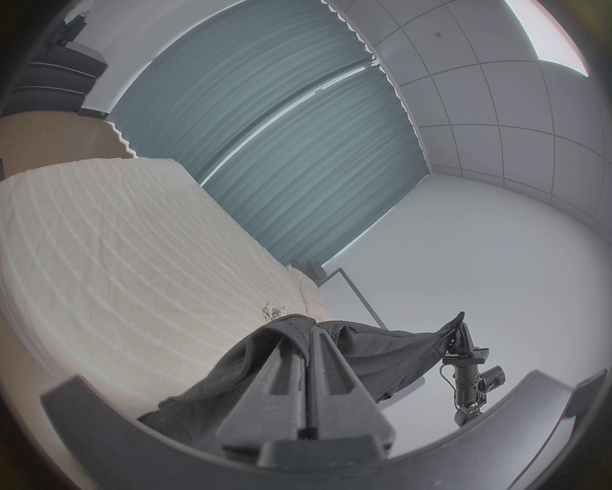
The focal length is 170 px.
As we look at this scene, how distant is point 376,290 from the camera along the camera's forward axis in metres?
1.52

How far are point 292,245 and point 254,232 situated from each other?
493 millimetres

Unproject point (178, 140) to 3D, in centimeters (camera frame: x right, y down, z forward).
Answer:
(-126.9, -105.2, 124.2)

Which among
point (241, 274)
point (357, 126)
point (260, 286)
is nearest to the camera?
point (241, 274)

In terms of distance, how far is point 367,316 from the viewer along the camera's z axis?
136.8 cm

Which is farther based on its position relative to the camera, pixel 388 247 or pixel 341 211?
pixel 341 211

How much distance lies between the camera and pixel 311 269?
2.24 meters

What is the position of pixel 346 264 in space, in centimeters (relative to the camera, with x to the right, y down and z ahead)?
(52.6, 24.9, 203.1)

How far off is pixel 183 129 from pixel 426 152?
3.09 m

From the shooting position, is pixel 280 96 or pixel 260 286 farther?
pixel 280 96

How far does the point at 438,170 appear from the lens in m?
1.92

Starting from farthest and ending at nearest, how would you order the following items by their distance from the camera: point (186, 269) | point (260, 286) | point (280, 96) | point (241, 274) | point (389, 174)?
point (389, 174) > point (280, 96) > point (260, 286) > point (241, 274) > point (186, 269)

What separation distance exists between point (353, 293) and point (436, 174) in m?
2.23

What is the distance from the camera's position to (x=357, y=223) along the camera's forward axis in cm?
218.5

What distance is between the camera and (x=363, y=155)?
1.79 meters

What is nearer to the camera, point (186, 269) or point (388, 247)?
point (186, 269)

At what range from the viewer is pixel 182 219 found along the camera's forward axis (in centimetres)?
75.5

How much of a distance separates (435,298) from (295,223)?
5.306 feet

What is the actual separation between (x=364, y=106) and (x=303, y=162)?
3.388 feet

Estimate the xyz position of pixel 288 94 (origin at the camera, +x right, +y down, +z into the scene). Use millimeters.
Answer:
(-165, -1526, 1317)

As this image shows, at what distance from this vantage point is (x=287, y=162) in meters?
1.64

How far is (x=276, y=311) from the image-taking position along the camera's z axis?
2.813 ft

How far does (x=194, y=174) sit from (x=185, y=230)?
1.10 metres
